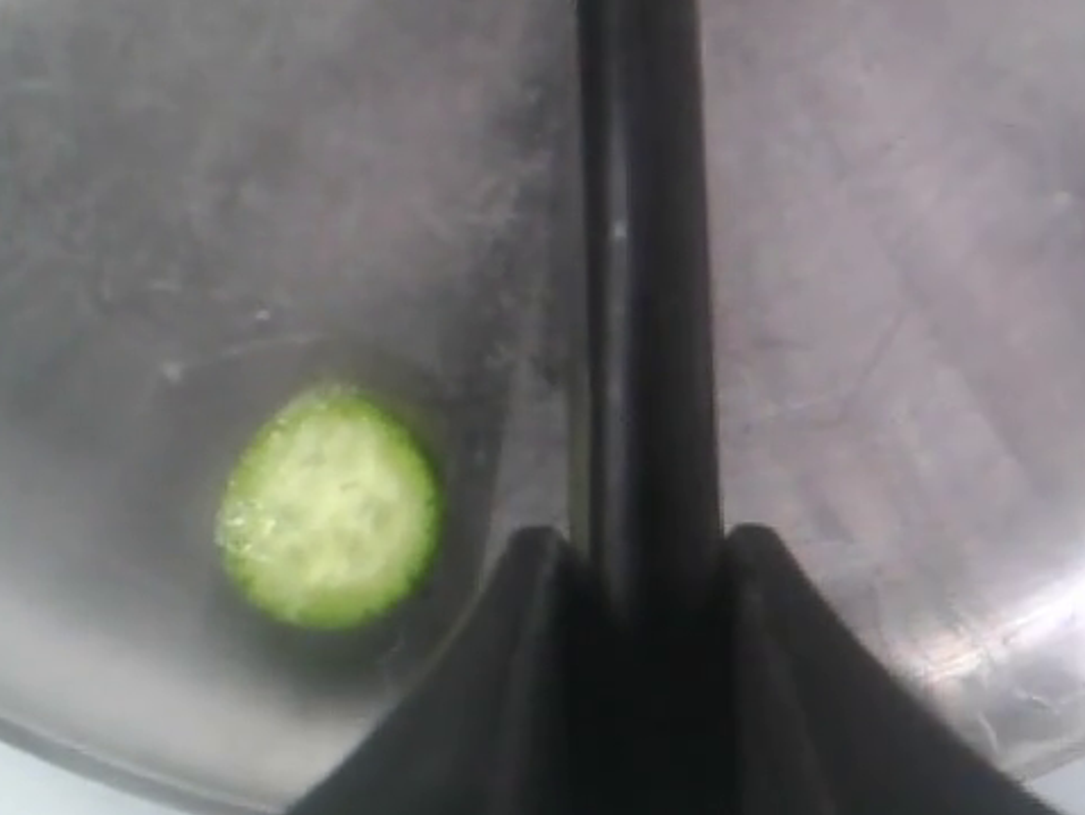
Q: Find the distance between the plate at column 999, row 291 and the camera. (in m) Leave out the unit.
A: 0.134
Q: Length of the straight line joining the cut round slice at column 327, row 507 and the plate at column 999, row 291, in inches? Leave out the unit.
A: 3.2
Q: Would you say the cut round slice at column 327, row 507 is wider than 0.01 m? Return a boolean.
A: True
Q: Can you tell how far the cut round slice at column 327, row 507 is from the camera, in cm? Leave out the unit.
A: 12.6
